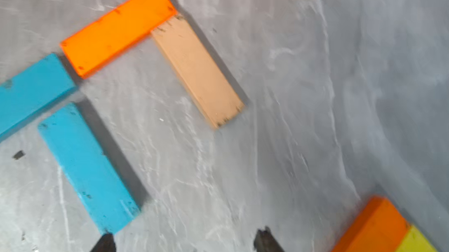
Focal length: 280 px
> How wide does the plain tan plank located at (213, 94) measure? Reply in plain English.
Approximately 30mm.
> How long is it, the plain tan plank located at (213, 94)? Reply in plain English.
I'd guess 88mm.
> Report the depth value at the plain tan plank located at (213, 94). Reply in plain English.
About 216mm from the camera.
